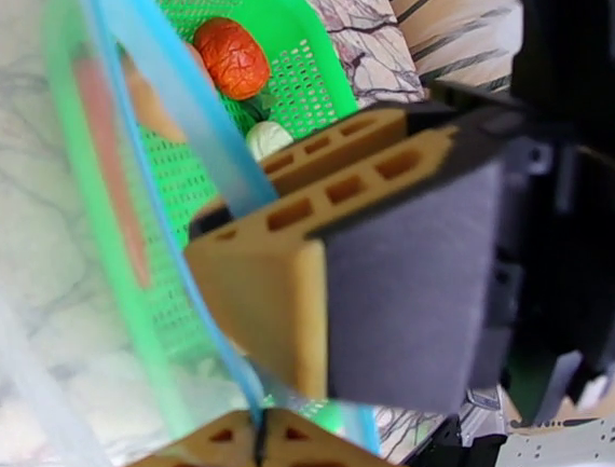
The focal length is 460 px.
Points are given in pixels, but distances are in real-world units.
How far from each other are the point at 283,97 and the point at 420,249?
0.389 metres

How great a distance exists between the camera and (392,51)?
0.688 metres

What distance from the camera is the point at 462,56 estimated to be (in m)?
0.706

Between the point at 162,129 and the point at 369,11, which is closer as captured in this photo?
the point at 162,129

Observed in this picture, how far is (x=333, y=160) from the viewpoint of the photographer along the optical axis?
11.1 cm

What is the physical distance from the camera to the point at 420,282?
6.5 centimetres

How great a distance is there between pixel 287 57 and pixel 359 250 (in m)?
0.391

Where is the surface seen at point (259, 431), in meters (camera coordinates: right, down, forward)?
(-0.008, 0.038, 0.080)

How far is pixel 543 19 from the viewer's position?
3.28 inches

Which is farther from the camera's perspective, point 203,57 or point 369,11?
point 369,11

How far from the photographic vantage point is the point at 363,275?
0.208ft

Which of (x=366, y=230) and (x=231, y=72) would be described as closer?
(x=366, y=230)

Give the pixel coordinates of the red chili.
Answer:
(111,179)

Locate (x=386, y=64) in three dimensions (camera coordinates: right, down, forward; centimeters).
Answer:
(12.6, -25.9, 66.2)

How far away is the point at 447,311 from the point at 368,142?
0.057m

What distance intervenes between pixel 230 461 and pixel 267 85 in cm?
40.0

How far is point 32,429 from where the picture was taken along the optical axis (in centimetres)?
24.9

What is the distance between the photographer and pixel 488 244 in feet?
0.209
